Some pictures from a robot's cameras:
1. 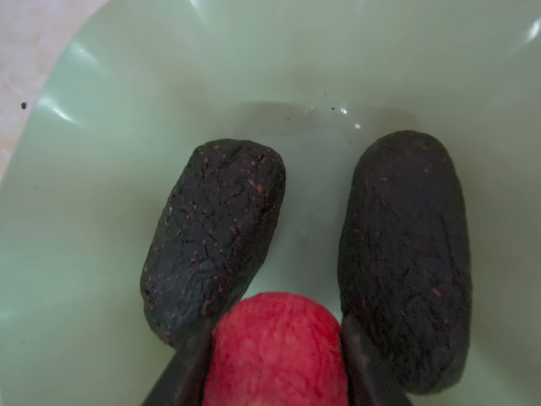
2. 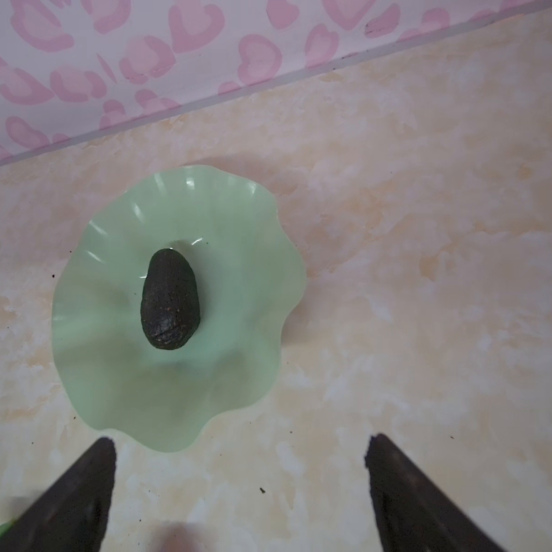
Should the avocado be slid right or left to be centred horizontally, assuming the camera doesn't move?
Right.
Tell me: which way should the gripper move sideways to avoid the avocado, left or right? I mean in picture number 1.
Left.
